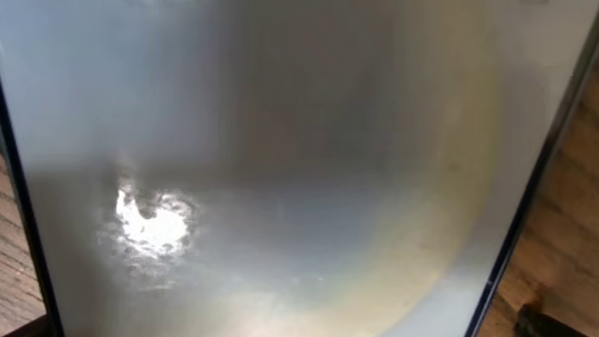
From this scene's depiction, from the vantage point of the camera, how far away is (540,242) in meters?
0.082

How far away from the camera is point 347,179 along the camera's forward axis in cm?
6.6

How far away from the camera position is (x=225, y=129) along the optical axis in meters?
0.062

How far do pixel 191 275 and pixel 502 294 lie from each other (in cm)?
6.0

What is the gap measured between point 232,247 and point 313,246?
13 millimetres

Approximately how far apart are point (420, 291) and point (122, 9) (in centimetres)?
6.3

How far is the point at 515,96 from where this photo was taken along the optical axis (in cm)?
6.1

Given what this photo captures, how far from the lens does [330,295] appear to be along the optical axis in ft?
0.254

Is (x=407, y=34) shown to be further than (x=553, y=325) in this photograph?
No

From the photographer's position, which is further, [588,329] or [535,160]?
[588,329]

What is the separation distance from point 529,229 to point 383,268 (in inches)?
1.12

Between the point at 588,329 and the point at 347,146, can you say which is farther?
the point at 588,329

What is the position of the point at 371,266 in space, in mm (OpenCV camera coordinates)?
(12, 16, 75)

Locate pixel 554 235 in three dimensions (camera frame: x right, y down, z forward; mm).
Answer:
(46, 12, 81)

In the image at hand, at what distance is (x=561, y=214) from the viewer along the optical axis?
0.079 metres

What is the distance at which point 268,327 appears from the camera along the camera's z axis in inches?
3.17

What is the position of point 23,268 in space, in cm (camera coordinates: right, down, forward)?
(-5.6, 2.0, 9.2)

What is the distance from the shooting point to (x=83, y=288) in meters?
0.075

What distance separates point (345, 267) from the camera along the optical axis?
0.074 m

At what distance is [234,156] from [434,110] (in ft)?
0.092

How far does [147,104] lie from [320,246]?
0.109ft
